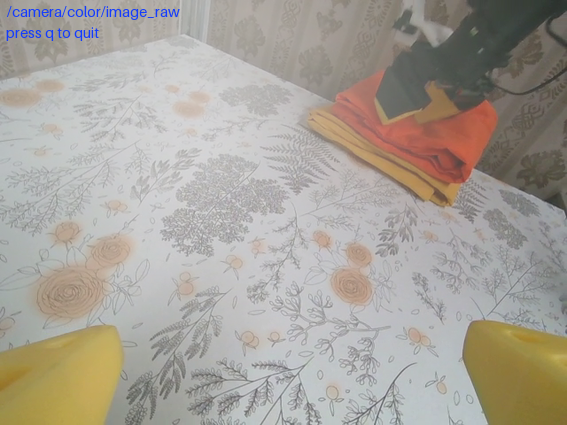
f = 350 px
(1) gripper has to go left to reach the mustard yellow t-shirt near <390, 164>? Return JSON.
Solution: {"answer": false}
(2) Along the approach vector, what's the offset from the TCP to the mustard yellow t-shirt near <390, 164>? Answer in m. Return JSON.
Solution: {"answer_m": 0.361}
